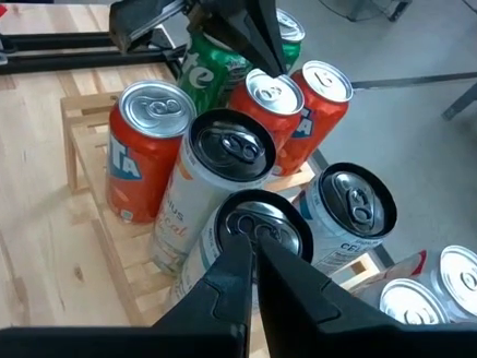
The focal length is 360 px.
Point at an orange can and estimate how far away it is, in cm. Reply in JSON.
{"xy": [322, 82], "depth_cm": 33.2}
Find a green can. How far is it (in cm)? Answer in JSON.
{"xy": [215, 67], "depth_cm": 32.2}
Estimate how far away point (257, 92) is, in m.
0.292
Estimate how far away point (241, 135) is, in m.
0.216
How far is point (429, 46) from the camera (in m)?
3.142
